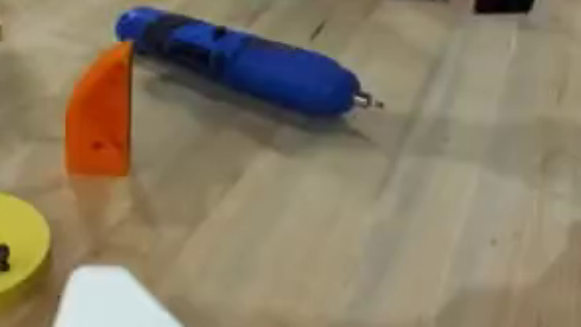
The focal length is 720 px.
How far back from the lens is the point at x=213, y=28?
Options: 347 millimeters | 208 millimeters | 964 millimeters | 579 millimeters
579 millimeters
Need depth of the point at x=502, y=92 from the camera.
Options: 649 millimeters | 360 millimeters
649 millimeters
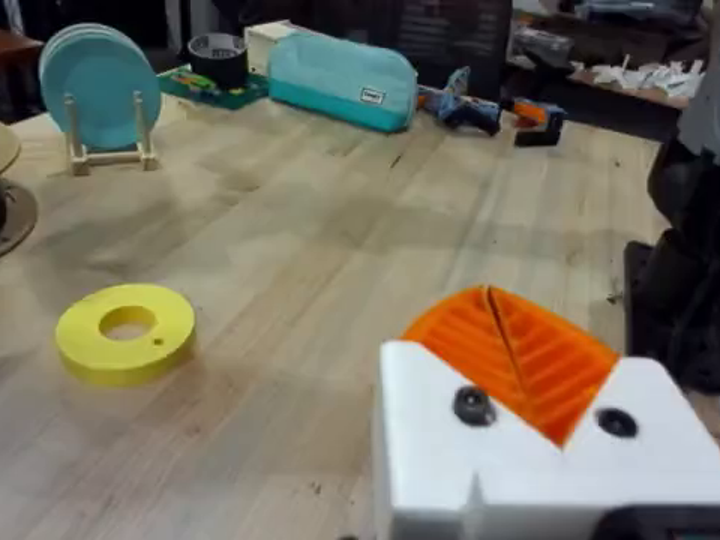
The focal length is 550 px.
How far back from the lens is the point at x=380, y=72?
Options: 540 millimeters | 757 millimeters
757 millimeters
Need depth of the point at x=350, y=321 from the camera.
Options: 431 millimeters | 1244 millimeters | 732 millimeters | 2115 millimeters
431 millimeters
